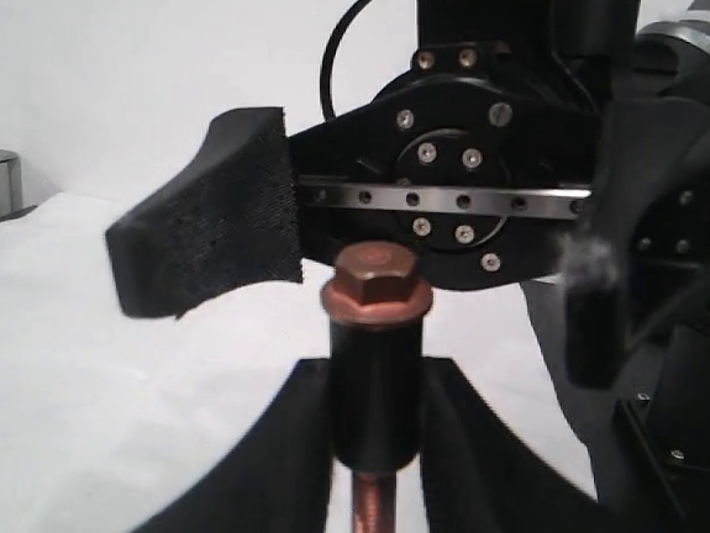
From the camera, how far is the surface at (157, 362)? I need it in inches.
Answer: around 17.4 in
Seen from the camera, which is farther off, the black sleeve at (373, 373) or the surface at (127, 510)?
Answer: the surface at (127, 510)
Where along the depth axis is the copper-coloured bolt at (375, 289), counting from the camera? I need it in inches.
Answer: around 4.0 in
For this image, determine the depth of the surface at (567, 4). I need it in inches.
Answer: around 6.4 in
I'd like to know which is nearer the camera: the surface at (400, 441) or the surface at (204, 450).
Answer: the surface at (400, 441)
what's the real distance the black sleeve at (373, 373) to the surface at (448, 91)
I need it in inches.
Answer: around 3.2 in
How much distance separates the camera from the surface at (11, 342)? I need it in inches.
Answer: around 17.6 in
